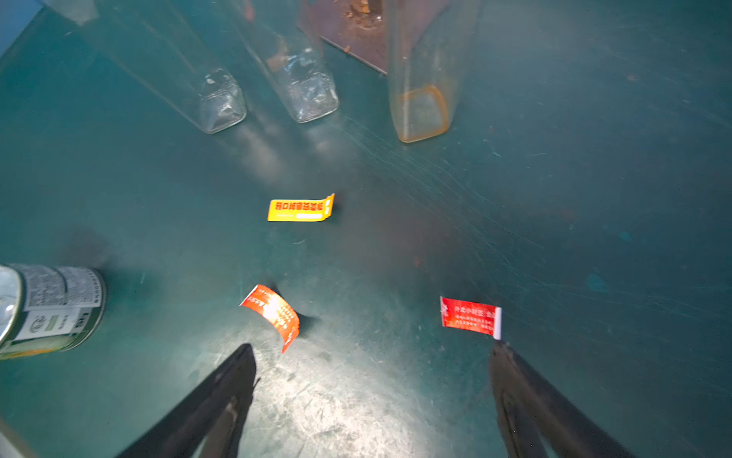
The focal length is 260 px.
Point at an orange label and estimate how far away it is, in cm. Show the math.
Position in the image: (263, 299)
Edges: (252, 291), (294, 338)
Apparent span = √((294 - 252)² + (338 - 291)²) = 63 px
Physical span ≈ 5.7 cm
Depth = focal length × physical span / apparent span = 260 × 5.7 / 63 = 23.5 cm
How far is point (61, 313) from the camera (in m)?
0.232
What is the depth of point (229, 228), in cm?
26.6
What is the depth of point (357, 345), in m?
0.223
